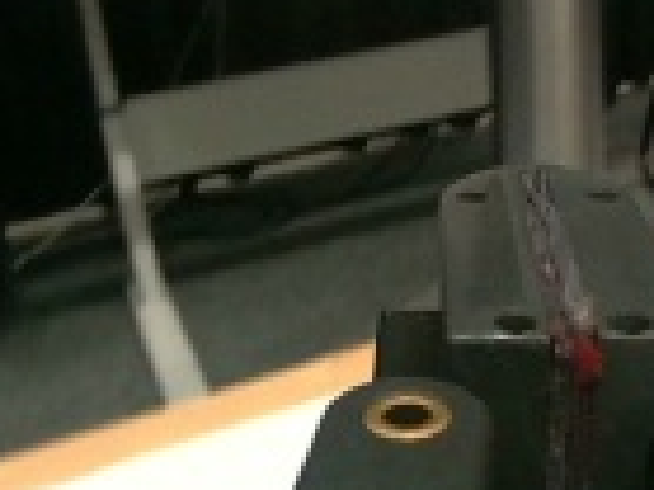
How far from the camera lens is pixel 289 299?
182.7 centimetres

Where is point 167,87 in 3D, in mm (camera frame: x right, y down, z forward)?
(-284, -286, 1880)

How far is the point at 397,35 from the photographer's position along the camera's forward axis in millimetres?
1967

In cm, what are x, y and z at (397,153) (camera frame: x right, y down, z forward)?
(16.2, -20.4, 225.9)

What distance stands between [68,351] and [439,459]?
177.2cm

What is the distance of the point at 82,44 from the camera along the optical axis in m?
1.580

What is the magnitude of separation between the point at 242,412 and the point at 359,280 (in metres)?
1.354

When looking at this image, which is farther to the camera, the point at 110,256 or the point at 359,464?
the point at 110,256

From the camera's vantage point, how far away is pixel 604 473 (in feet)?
0.264

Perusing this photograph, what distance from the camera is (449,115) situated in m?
1.818

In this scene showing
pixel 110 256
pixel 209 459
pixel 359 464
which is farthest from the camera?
pixel 110 256

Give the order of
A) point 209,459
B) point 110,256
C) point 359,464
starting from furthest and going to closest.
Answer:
1. point 110,256
2. point 209,459
3. point 359,464

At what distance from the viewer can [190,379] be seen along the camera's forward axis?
159.2 centimetres

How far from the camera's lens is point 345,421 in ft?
0.241

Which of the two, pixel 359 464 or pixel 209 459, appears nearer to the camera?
pixel 359 464

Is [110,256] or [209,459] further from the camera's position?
[110,256]

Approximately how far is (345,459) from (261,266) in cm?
187.9

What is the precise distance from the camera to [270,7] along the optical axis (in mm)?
1877

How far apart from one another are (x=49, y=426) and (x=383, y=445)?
5.233ft

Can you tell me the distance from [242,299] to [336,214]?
35.2 centimetres

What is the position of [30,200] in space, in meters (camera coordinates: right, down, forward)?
(-0.571, -0.088, 2.056)

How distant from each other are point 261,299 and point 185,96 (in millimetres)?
393

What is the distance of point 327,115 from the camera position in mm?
1739
